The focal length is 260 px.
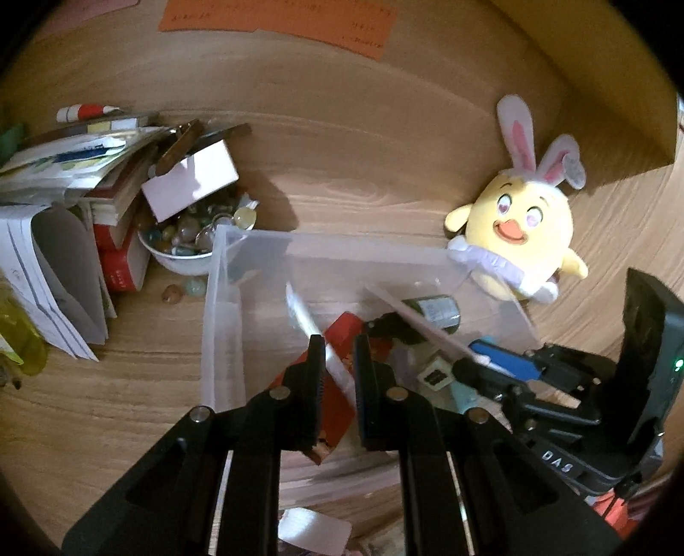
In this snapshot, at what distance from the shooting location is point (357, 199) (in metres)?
0.310

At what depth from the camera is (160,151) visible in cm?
16.6

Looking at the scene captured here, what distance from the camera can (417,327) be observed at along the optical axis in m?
0.201

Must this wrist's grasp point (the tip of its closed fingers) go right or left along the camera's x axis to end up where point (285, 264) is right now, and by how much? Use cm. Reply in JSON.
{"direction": "left", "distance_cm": 4.2}

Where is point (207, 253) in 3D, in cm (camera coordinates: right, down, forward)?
(-9.6, -1.7, 17.2)

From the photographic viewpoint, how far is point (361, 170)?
28.1 cm

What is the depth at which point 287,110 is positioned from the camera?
0.207 m

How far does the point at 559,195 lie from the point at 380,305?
28.2cm

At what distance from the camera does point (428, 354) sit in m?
0.210

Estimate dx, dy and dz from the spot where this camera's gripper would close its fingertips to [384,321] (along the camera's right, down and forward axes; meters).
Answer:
(0.036, 0.003, 0.084)

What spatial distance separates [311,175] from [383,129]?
9.4 centimetres

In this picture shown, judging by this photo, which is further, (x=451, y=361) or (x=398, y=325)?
(x=398, y=325)

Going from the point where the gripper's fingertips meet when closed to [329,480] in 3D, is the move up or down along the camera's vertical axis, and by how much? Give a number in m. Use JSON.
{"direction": "down", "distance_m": 0.100}

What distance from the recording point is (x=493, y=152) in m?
0.301

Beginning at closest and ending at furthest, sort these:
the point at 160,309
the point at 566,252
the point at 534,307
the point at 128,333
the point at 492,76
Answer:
the point at 128,333 < the point at 160,309 < the point at 492,76 < the point at 566,252 < the point at 534,307

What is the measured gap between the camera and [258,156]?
23.3 cm

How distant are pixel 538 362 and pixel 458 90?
0.943 feet

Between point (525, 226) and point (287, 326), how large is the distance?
28.8 cm

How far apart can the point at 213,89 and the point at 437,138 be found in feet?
0.827

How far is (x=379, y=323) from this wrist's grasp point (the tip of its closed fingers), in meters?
0.089

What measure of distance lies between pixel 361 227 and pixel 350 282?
13.2 cm

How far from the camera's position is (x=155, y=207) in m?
0.154

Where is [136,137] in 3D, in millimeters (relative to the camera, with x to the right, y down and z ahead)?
(-126, -85, 106)

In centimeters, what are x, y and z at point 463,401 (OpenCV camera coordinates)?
(9.3, 9.6, 17.0)

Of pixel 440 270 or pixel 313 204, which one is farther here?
pixel 313 204

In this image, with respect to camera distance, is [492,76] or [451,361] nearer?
[451,361]

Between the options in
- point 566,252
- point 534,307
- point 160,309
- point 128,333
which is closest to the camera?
point 128,333
